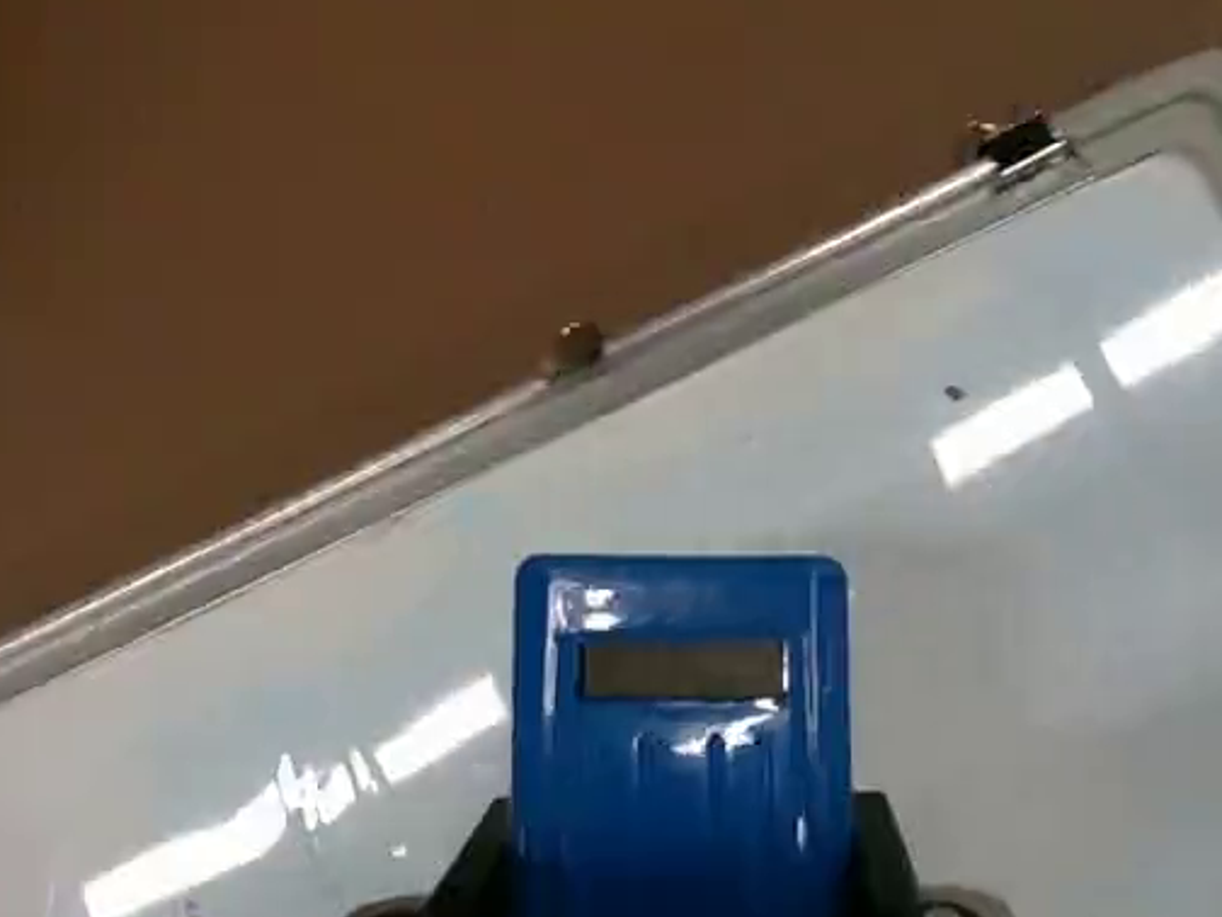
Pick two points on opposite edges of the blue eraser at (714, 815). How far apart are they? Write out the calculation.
Real span ≈ 4.9 cm
Edges: (507, 815), (859, 815)
Span in pixels = 859 - 507 = 352 px
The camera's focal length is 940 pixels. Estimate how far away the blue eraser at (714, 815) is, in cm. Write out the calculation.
Depth = focal length · real span / span in pixels = 940 · 4.9 / 352 = 13.1 cm
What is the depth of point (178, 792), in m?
0.237
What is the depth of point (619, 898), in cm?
12.8
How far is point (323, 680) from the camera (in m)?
0.237
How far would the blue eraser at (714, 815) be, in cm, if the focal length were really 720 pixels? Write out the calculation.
Depth = focal length · real span / span in pixels = 720 · 4.9 / 352 = 10.0 cm
